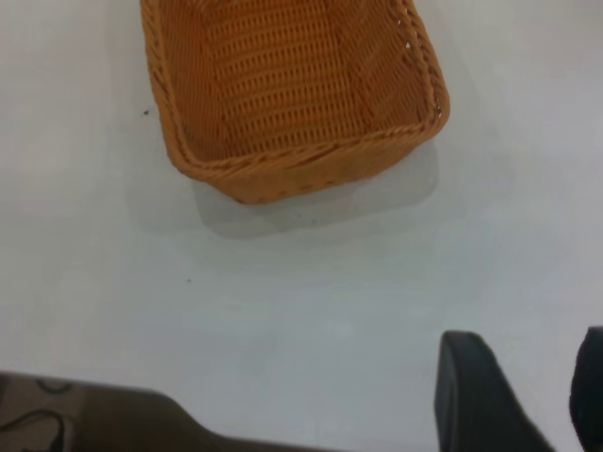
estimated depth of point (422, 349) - 42.1 cm
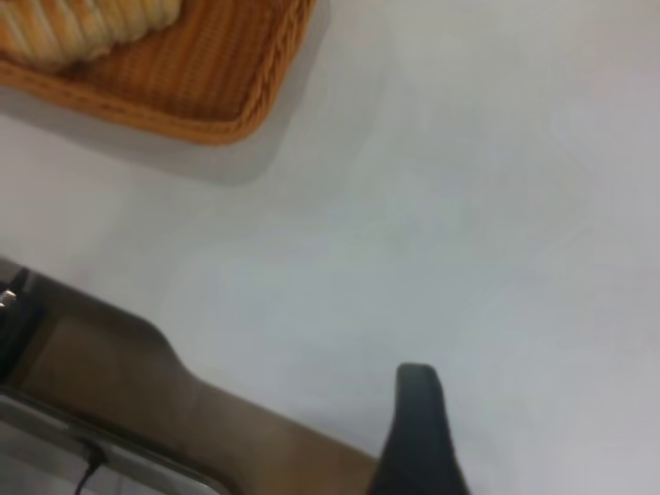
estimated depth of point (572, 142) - 53.4 cm
